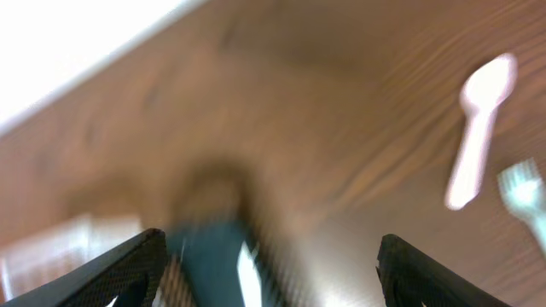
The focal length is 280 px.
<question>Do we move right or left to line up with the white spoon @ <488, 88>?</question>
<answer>Right</answer>
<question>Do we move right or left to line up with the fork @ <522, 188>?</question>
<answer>Right</answer>
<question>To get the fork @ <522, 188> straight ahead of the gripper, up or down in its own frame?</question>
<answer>Down</answer>
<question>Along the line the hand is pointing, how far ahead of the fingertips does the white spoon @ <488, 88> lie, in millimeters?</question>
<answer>About 245 millimeters</answer>
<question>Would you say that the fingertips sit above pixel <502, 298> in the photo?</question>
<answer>Yes</answer>
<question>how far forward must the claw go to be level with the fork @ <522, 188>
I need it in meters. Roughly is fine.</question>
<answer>About 0.18 meters</answer>
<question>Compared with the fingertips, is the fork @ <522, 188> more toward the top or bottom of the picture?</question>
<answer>Top</answer>
